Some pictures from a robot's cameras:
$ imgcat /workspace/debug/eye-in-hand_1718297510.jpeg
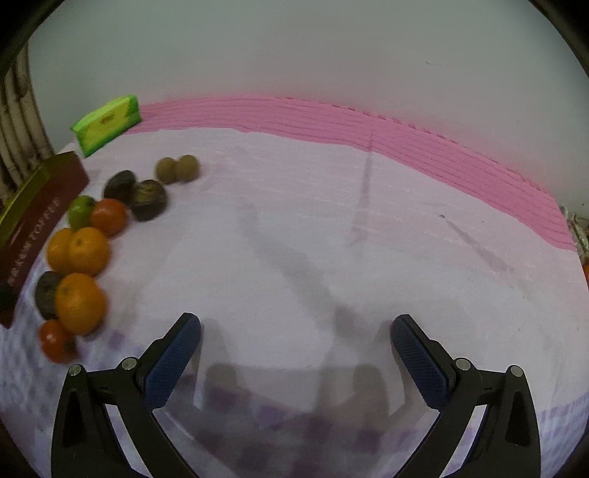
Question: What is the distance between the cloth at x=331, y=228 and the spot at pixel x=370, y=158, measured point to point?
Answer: Approx. 11.4 centimetres

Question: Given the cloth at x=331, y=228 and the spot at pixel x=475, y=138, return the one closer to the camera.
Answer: The cloth at x=331, y=228

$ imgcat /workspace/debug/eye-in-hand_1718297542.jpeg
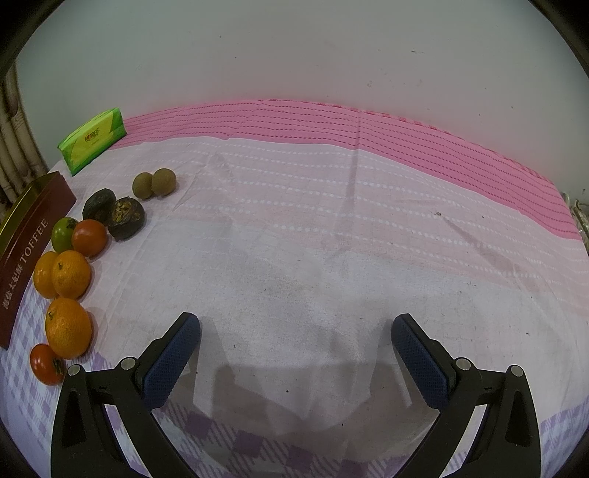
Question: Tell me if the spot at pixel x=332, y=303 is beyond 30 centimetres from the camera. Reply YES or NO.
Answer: NO

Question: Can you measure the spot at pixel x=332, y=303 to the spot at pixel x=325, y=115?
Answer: Approx. 26.7 centimetres

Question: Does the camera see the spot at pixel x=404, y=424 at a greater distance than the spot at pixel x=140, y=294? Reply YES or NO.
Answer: NO

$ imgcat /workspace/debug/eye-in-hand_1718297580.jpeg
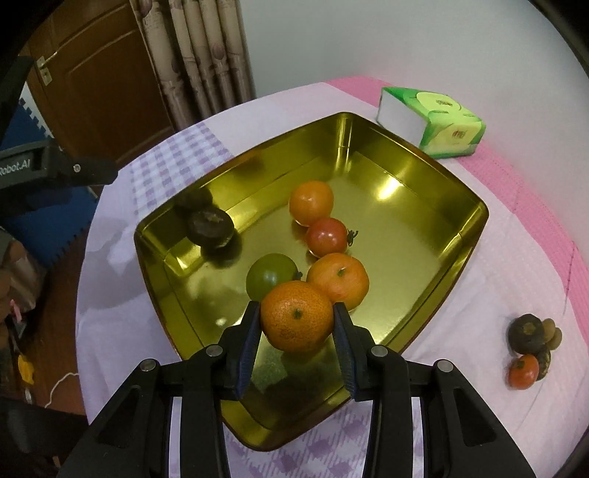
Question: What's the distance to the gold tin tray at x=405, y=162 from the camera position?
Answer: Approx. 19.0 centimetres

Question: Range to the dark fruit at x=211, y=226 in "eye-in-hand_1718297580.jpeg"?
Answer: Approx. 16.4 centimetres

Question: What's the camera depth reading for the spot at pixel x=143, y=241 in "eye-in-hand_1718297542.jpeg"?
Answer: Approx. 14.6 centimetres

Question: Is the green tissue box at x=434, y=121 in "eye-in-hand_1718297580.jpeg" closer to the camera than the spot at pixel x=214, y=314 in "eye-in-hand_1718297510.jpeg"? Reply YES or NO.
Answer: NO

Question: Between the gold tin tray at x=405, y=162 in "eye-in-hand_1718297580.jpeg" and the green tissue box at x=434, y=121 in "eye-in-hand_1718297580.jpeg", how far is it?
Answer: Approx. 7.3 centimetres

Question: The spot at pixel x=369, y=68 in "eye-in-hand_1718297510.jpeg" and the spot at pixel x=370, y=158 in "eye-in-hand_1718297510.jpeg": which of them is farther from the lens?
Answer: The spot at pixel x=369, y=68 in "eye-in-hand_1718297510.jpeg"

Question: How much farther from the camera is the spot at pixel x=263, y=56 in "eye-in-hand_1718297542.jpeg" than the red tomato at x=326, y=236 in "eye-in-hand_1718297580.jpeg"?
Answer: 10.0 centimetres

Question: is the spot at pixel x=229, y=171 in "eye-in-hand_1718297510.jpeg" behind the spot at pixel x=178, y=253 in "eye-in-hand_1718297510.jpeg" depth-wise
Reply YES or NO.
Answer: YES

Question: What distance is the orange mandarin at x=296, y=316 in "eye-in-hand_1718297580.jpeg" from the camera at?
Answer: Approx. 10.0 centimetres

